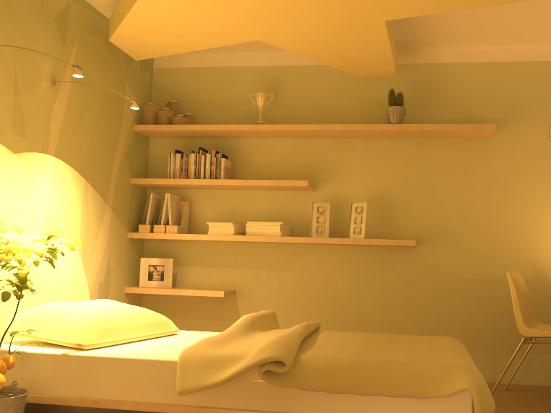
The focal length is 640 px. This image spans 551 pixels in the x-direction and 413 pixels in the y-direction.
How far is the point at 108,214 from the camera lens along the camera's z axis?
4.46m

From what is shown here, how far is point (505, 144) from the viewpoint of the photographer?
4.53 meters

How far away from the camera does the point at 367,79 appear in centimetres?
479

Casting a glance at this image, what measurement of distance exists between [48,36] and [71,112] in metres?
0.47

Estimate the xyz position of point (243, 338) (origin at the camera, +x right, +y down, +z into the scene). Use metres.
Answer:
(-0.15, 0.63, 3.04)

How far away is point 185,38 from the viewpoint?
13.1ft

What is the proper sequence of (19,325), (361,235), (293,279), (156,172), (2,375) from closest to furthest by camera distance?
(2,375) → (19,325) → (361,235) → (293,279) → (156,172)

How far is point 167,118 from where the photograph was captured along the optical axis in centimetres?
483

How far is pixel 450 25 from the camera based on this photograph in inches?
166

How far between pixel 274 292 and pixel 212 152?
1139mm

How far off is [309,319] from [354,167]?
1.17 meters

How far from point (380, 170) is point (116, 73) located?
6.56 feet

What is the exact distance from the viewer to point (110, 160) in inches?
177

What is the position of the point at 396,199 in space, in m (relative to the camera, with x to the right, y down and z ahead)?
(0.89, -0.05, 4.66)

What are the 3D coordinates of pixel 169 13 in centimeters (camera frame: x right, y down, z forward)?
(-59, -107, 361)

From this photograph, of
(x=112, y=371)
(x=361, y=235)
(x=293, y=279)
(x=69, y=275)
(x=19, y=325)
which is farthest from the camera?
(x=293, y=279)

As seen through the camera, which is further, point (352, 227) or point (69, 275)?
point (352, 227)

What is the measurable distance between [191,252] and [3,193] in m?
1.81

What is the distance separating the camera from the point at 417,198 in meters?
4.63

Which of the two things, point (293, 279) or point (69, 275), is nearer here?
point (69, 275)

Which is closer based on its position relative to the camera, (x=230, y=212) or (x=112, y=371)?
(x=112, y=371)

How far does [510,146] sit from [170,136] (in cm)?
255

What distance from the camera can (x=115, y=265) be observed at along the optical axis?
4.57 metres
